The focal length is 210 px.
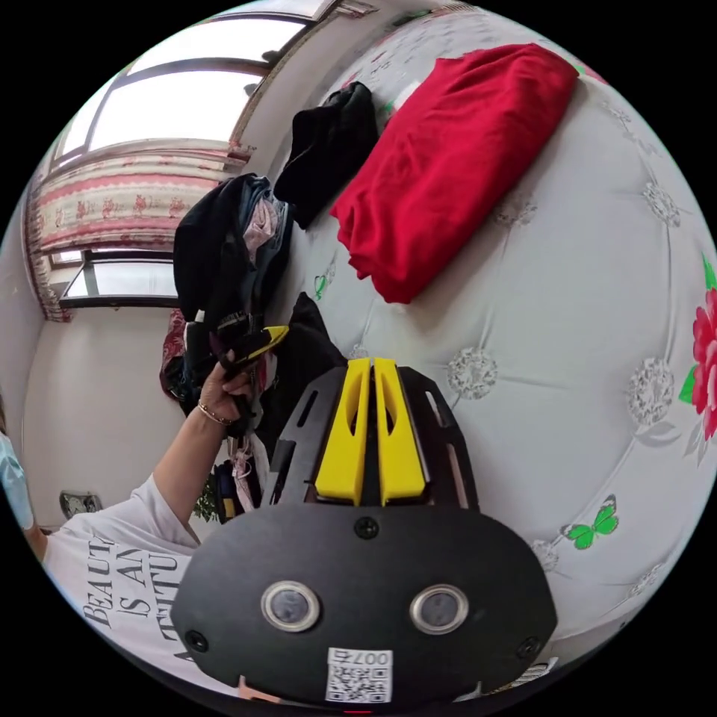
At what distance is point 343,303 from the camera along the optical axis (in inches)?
9.89

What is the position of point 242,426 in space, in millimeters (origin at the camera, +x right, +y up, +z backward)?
(-553, -298, -909)

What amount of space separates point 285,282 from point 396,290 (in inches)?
16.22

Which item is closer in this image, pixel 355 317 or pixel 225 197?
pixel 355 317

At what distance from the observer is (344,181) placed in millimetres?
261

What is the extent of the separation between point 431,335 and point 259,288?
52.0cm

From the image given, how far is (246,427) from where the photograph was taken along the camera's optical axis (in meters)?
0.922

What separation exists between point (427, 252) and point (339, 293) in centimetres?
15.3

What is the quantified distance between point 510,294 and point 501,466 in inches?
4.16

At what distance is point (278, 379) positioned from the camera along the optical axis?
44.9cm

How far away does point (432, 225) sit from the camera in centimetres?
11.7

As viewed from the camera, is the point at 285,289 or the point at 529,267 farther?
the point at 285,289

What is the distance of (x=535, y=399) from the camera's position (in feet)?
0.302

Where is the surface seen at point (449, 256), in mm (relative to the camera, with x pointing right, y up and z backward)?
(64, 74, -125)

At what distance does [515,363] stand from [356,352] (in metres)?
0.154

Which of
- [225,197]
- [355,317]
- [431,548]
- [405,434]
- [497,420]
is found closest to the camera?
[431,548]

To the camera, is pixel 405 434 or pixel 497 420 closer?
pixel 405 434

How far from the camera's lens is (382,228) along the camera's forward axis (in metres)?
0.142

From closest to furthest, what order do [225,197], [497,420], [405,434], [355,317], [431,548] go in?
[431,548] → [405,434] → [497,420] → [355,317] → [225,197]

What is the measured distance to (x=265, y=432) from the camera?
524mm

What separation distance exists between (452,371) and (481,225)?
0.107m

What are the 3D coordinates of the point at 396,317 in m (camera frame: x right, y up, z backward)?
(0.035, 0.042, -0.181)

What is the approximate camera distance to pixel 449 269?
5.39 inches
